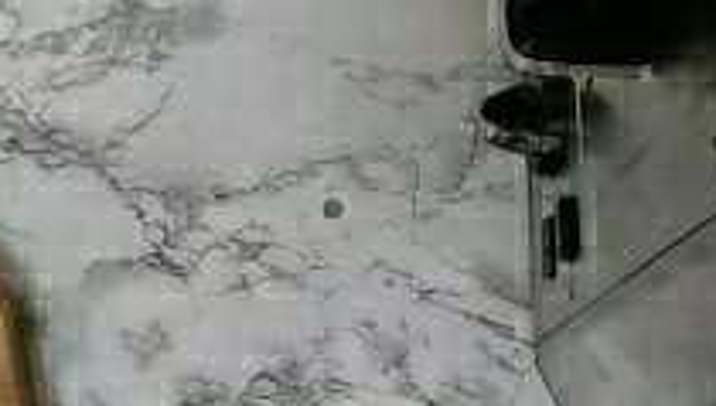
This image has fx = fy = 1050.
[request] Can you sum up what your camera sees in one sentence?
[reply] I see a pale, marble-patterned surface with dark veins and a small grey round spot on it, with dark and grey equipment along the right side.
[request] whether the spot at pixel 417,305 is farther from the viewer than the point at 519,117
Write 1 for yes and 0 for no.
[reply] 1
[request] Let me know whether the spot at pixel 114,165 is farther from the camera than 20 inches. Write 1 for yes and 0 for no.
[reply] 0
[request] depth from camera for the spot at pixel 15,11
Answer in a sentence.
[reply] The spot at pixel 15,11 sits about 12.6 inches away.
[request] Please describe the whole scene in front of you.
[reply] Most of my view is a whitish marble-look surface with branching dark grey veins, and a small grey round spot sits near the middle. On the right there are grey panels with dark parts, including a black shape with a pale rim in the top corner. A bit of something tan or orange-brown shows at the lower left edge, and the picture is rather blurry.
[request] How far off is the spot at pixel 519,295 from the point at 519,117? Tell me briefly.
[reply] Around 2.7 inches.
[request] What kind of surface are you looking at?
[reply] A white marble-patterned surface with grey veins
